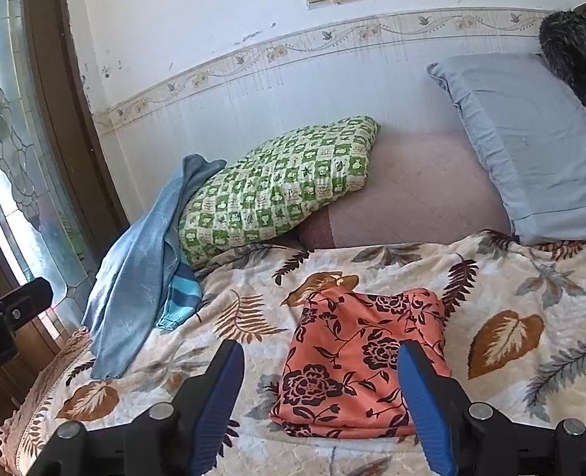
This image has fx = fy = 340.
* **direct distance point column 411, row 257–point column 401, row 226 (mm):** 98
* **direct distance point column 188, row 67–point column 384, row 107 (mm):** 712
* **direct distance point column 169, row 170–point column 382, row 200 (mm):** 908
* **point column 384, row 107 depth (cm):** 95.7
